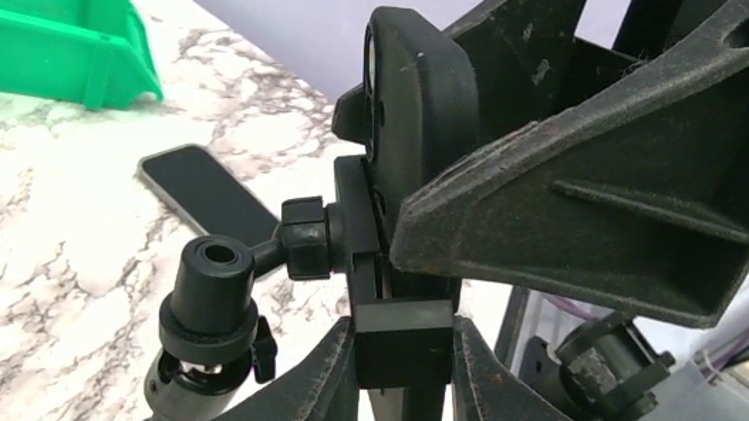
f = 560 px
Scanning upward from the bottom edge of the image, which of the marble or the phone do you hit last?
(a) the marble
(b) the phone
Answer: b
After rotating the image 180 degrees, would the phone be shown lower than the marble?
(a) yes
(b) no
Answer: a
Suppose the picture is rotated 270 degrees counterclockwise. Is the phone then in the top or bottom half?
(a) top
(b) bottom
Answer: a
